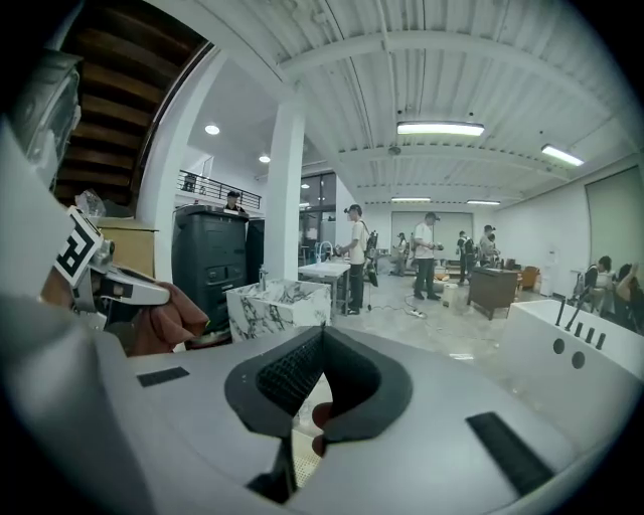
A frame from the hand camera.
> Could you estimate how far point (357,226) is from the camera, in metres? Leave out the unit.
2.254
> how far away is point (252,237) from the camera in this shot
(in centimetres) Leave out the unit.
142.3
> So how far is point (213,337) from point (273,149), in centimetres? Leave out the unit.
170.9
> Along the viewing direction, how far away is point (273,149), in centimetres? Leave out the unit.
128.4
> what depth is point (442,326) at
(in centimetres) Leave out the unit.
168.2
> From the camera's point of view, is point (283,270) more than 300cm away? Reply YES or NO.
NO
